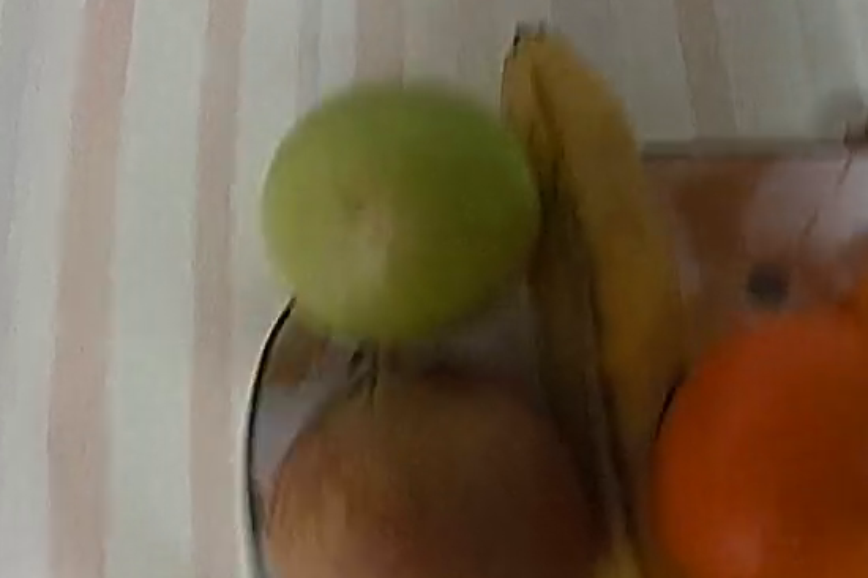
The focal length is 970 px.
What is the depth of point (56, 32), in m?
0.26
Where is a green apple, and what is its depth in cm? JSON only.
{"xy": [398, 198], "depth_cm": 16.6}
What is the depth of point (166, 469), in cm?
23.6
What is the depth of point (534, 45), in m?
0.21
